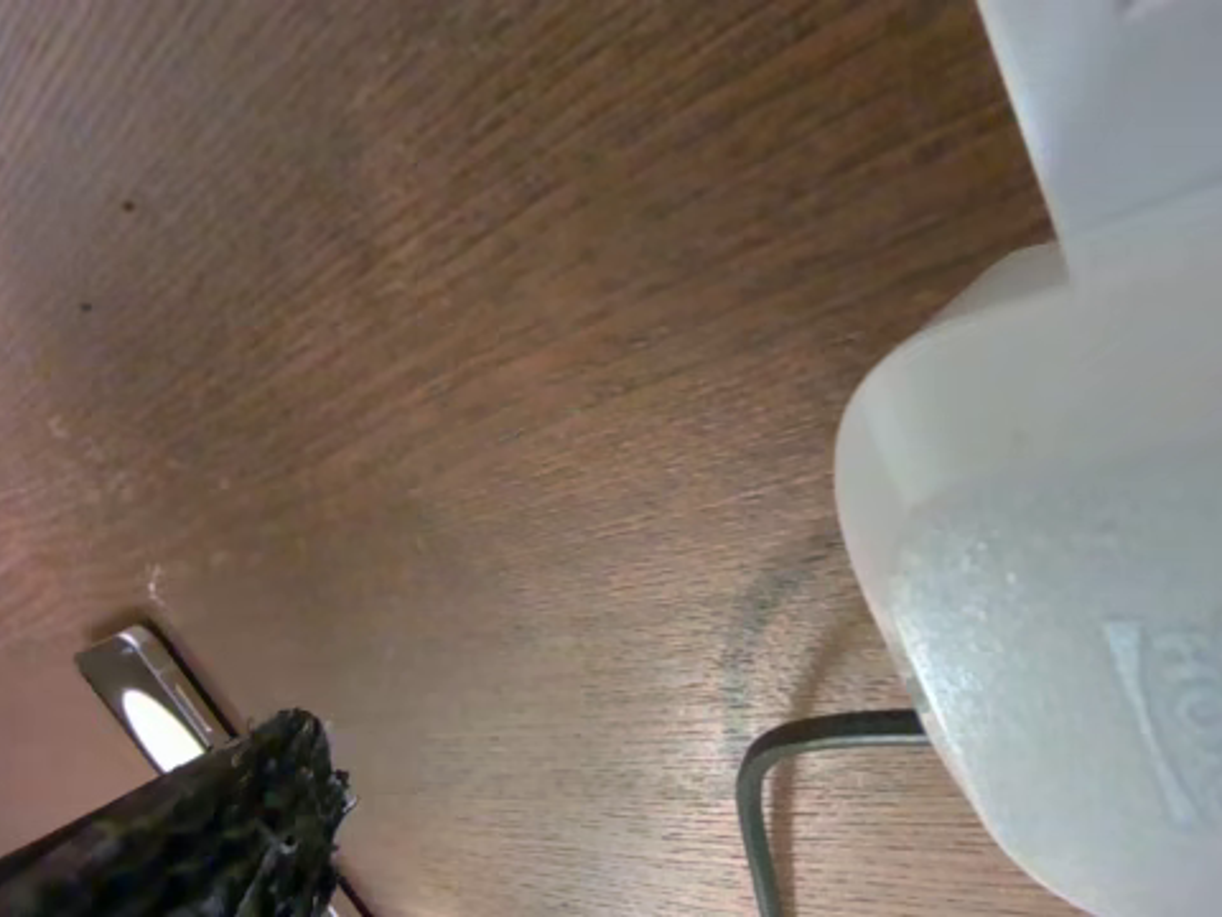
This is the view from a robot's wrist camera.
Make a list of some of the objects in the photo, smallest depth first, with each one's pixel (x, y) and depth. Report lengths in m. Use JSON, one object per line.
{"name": "black cable", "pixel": [869, 729], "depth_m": 0.141}
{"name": "silver metal object", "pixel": [133, 671], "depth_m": 0.283}

